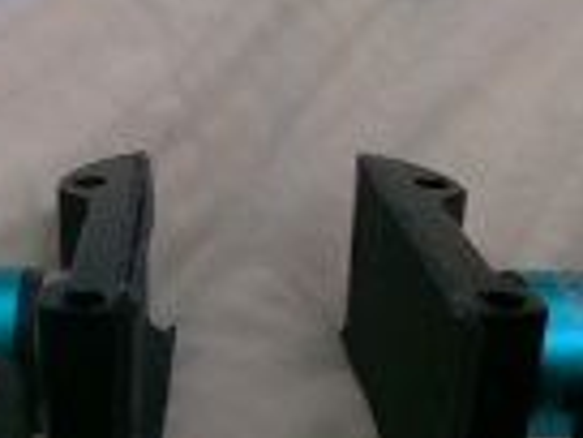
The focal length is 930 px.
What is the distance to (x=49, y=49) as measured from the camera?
0.378ft

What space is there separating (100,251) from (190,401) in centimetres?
2.4

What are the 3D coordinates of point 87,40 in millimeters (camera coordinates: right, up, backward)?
(-26, 23, -116)

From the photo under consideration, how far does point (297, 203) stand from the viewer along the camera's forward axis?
109 mm

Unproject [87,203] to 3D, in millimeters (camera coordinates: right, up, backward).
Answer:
(-20, 1, -88)

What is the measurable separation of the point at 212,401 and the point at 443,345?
0.095 feet

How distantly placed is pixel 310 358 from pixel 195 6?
50 mm

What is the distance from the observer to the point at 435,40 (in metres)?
0.127

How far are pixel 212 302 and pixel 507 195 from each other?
0.037m

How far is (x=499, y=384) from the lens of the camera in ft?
0.240

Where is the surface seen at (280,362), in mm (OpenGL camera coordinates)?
(-2, -15, -99)

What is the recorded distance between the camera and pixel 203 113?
0.111 metres

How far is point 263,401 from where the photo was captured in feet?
0.315

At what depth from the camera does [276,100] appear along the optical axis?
4.59 inches

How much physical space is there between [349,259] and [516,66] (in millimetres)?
38

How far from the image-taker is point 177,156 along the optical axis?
10.7 cm

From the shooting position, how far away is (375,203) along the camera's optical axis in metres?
0.093

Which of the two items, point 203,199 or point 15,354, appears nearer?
point 15,354

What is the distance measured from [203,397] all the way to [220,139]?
0.032 metres

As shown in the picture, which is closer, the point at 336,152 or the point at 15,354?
the point at 15,354
